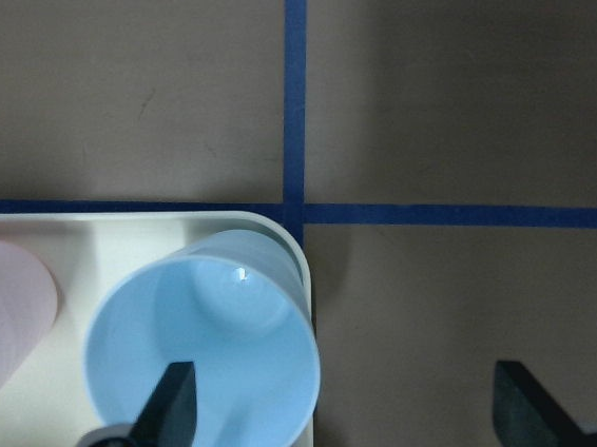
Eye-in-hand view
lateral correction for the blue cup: left
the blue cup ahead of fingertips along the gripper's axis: 0.07m
